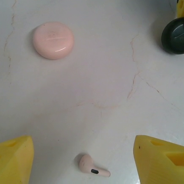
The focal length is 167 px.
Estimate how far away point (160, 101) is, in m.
0.210
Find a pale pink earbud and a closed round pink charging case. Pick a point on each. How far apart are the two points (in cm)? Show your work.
Pale pink earbud: at (91, 166), depth ≈ 16.2 cm
Closed round pink charging case: at (52, 40), depth ≈ 19.2 cm
Difference in the image plane ≈ 13.7 cm
Depth difference = 19.2 - 16.2 = 3.0 cm
Distance = √(difference in the image plane² + depth difference²) = √(13.7² + 3.0²) = 14.0 cm
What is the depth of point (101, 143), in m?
0.178
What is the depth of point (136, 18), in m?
0.258
